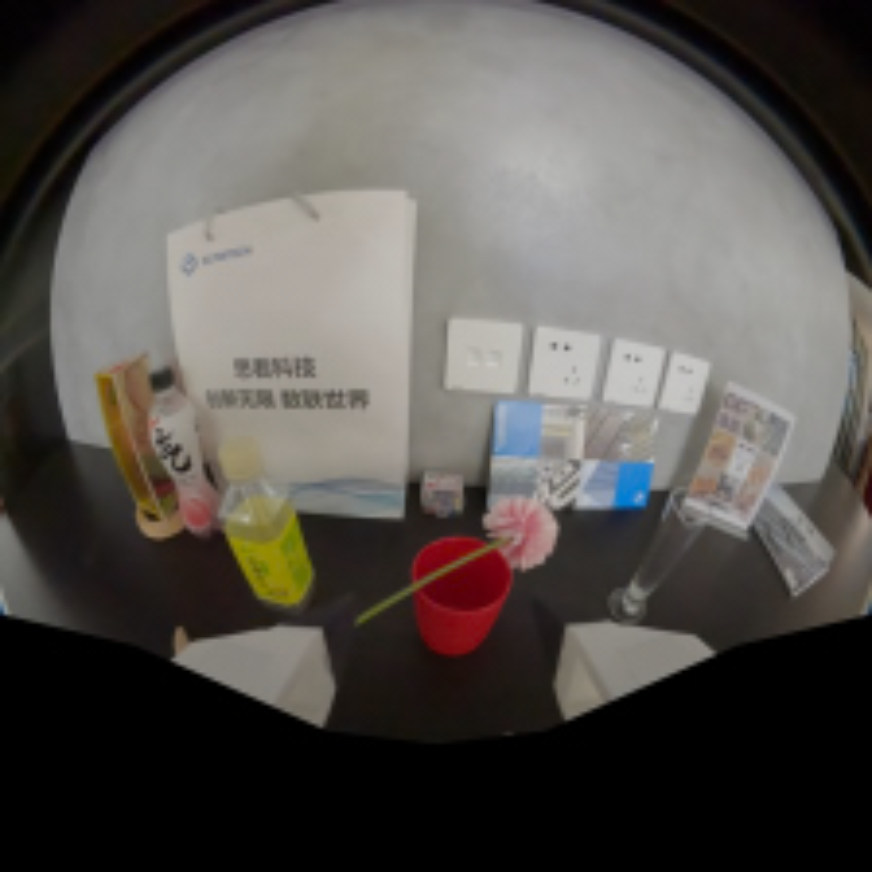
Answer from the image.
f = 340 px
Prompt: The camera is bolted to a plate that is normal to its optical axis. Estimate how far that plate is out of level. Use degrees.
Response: 62

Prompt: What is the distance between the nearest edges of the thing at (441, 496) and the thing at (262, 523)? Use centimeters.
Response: 16.3

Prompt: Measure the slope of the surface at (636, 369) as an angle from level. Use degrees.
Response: 88

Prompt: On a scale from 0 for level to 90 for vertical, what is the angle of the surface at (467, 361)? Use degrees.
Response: 89

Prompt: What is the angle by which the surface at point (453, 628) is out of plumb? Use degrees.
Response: 6

